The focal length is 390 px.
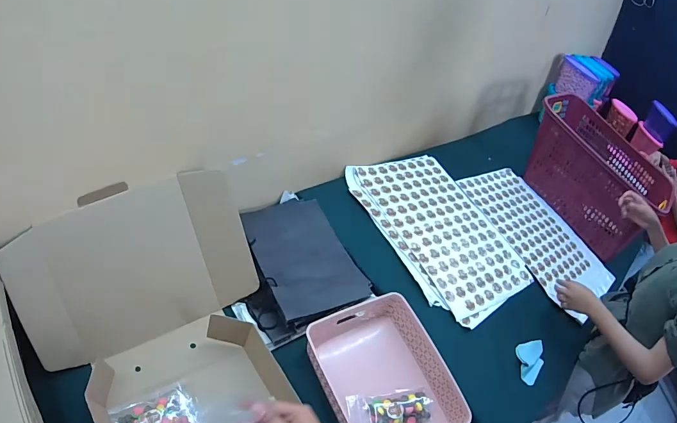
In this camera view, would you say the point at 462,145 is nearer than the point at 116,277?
No

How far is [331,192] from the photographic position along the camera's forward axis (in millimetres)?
1053

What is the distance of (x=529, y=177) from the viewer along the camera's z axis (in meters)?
1.32

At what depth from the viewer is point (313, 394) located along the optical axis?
0.70 metres

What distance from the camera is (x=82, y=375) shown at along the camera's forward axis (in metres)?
0.59

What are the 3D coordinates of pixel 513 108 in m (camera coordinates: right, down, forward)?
(0.807, -0.466, 1.611)

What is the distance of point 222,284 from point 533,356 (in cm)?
74.6

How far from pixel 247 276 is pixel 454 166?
0.83 metres

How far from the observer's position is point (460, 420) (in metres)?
0.66

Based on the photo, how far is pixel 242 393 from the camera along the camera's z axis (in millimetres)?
663

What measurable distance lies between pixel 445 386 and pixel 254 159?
61.8cm

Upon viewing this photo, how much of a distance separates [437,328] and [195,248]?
1.785 feet

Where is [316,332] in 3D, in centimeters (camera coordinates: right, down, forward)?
(-3.9, 24.1, 76.3)

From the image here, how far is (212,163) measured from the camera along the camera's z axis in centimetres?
75.3

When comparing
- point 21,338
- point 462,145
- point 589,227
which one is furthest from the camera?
point 462,145

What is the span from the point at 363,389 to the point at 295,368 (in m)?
0.14

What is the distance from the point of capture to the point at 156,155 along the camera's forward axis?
69.8 cm

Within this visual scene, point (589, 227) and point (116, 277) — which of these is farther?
point (589, 227)

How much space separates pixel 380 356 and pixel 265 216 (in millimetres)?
419

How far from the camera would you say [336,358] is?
2.467 ft

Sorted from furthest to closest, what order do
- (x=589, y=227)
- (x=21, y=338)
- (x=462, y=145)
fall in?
(x=462, y=145), (x=589, y=227), (x=21, y=338)

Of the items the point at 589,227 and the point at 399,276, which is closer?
the point at 399,276

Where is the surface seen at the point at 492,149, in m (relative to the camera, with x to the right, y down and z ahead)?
(0.614, -0.249, 1.461)
